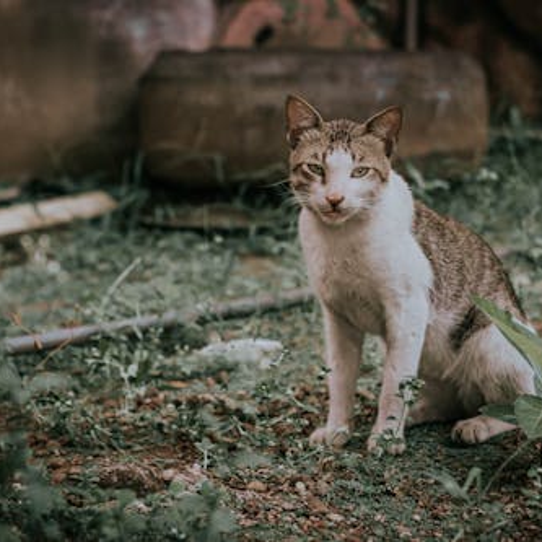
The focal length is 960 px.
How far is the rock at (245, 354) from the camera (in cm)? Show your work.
Edge pixels: (201, 348), (280, 354)
True size: about 29.2 cm
Size in the image = sqrt((280 - 201)^2 + (354 - 348)^2) = 79 px
Depth = focal length * true size / size in the image = 960 * 29.2 / 79 = 354.8 cm
